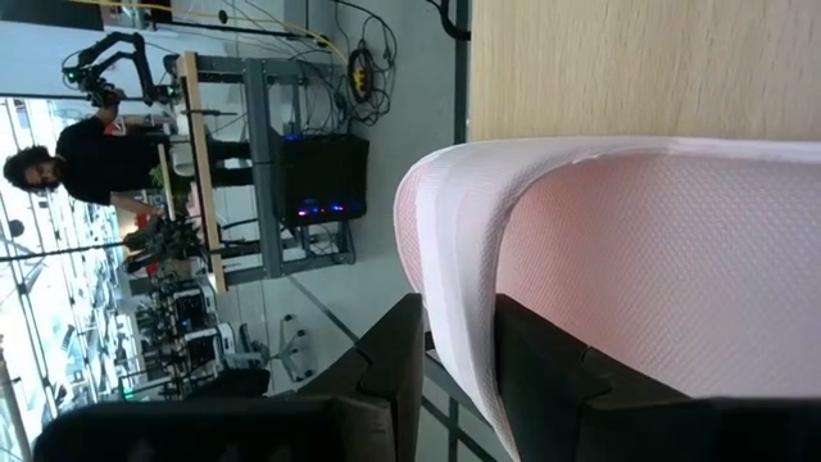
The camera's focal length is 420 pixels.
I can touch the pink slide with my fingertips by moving 0.06 m to the right, 0.01 m up and 0.02 m forward.
